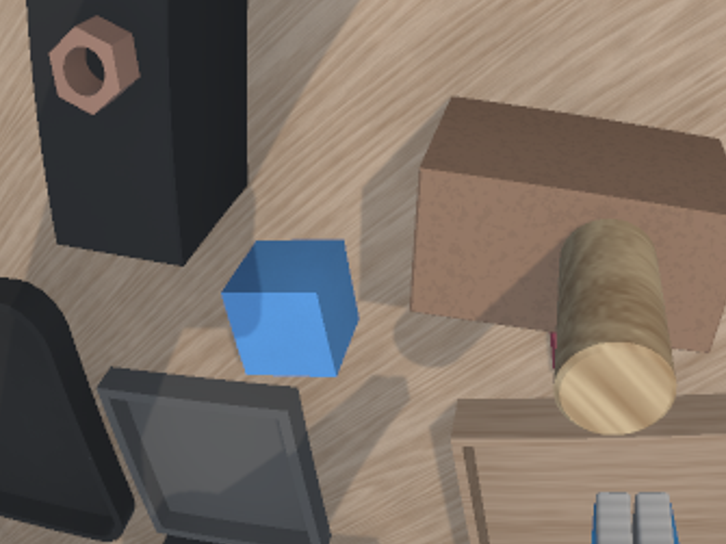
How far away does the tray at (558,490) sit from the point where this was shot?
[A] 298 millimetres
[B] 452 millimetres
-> A
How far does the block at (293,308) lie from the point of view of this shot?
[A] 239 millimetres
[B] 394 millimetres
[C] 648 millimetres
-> A
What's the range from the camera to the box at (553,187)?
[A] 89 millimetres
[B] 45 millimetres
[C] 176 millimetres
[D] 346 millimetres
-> C
